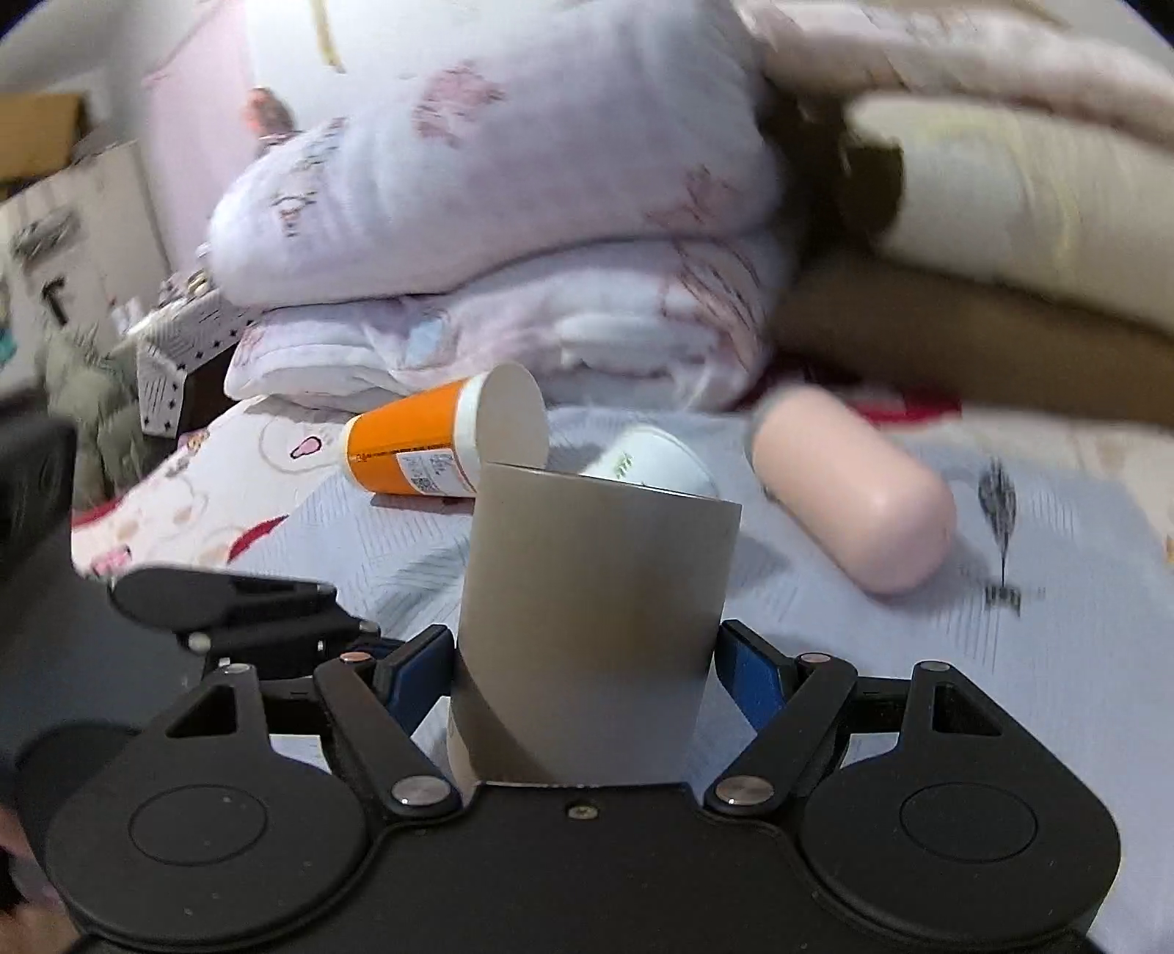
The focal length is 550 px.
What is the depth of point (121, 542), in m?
0.43
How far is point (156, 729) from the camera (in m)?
0.06
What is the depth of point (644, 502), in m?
0.11
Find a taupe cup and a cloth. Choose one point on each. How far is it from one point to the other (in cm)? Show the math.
Taupe cup: pixel (593, 584), depth: about 11.1 cm
Cloth: pixel (483, 160), depth: about 31.7 cm
Gap in the image plane: about 26.7 cm
Depth gap = 31.7 - 11.1 = 20.6 cm
Total distance = sqrt(gap in the image plane^2 + depth gap^2) = sqrt(26.7^2 + 20.6^2) = 33.7 cm
